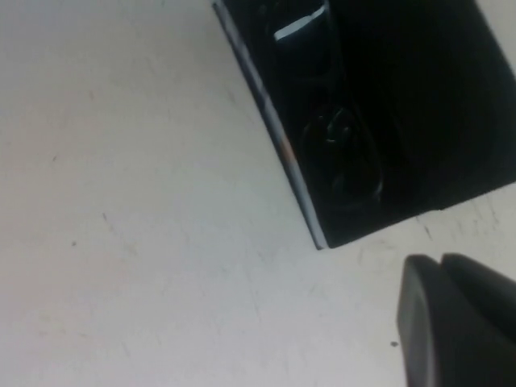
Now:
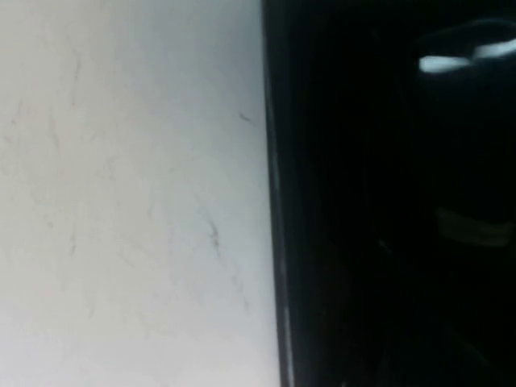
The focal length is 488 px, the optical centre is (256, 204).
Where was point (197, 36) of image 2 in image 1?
[205, 17]
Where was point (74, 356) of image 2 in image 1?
[177, 171]
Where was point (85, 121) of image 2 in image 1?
[165, 60]
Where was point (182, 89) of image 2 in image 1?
[203, 39]
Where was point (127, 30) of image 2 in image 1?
[177, 20]
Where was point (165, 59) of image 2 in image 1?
[194, 29]
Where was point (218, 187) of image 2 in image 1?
[227, 76]
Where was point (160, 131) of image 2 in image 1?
[197, 58]
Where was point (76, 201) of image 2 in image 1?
[166, 97]
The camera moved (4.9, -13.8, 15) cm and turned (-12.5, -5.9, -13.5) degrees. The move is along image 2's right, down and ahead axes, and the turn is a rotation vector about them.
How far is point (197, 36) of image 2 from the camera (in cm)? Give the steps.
In image 1: (205, 17)
Lens distortion: small
With the camera's turn undone = (205, 17) rotated by (12.5, 5.9, 13.5) degrees = (316, -119)
Parallax in y = -119 − 36 = -155 px
Pixels from centre = -119 − 204 = -323 px
Depth = (focal length × move down − pixels from centre × move ahead) ÷ parallax = (488 × (-13.8) − (-323) × 15) ÷ (-155) = (-6734.4 − (-4845)) ÷ (-155) = -1889.4 ÷ (-155) = 12.2 cm
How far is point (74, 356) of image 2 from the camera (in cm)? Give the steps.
In image 1: (177, 171)
Lens distortion: small
With the camera's turn undone = (177, 171) rotated by (12.5, 5.9, 13.5) degrees = (248, 50)
Parallax in y = 50 − 356 = -306 px
Pixels from centre = 50 − 204 = -154 px
Depth = (focal length × move down − pixels from centre × move ahead) ÷ parallax = (488 × (-13.8) − (-154) × 15) ÷ (-306) = (-6734.4 − (-2310)) ÷ (-306) = -4424.4 ÷ (-306) = 14.5 cm
